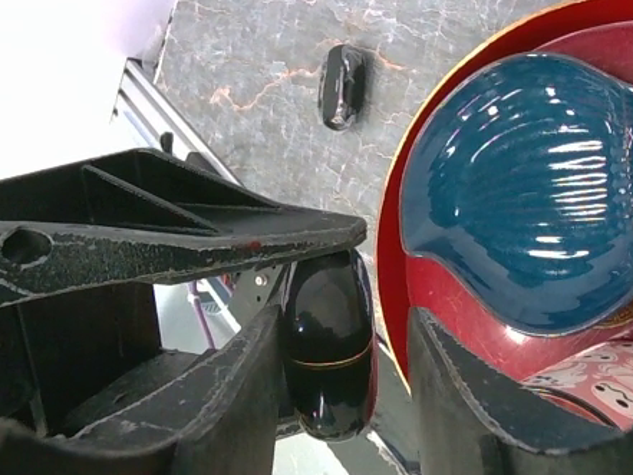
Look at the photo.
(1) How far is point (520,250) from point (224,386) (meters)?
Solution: 0.273
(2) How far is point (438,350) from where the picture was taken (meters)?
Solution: 0.107
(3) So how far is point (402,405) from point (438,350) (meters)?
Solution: 0.341
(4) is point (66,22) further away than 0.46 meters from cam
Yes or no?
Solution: Yes.
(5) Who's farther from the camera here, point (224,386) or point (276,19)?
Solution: point (276,19)
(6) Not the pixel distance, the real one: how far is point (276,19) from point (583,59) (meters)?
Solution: 0.304
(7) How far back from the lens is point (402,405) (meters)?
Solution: 0.427
